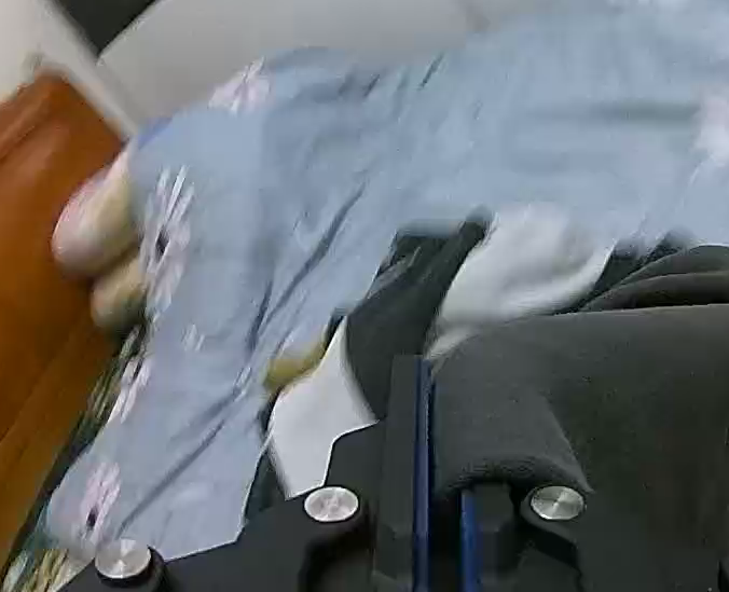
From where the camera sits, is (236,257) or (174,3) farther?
(174,3)

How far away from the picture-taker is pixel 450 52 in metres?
1.363

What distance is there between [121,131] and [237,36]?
1.234 ft

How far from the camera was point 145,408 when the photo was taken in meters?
0.954

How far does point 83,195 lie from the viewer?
4.419 feet

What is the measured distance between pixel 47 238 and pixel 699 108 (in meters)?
1.275

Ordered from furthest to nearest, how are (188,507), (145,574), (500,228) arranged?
(188,507)
(500,228)
(145,574)

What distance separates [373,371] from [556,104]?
559 millimetres

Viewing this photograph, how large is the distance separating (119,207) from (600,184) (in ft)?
2.887

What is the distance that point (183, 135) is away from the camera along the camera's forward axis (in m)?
1.149

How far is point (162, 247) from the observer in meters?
1.099

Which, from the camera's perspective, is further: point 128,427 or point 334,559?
point 128,427

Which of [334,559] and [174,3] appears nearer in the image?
[334,559]

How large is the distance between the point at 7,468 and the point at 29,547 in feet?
0.609

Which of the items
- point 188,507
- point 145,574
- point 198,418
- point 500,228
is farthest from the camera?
point 198,418

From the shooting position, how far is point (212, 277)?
1.029 m

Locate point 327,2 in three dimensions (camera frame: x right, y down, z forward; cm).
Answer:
(-9.5, -66.3, 140.9)

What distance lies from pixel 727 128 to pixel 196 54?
1340mm

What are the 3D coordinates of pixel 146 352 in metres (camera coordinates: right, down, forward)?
(-0.375, 0.103, 1.099)

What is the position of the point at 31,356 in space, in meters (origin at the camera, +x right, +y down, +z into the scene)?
(-0.690, 0.143, 1.255)

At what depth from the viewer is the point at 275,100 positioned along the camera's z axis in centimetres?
116.1

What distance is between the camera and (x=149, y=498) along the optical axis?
81.0 centimetres

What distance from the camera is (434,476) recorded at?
3.49 inches
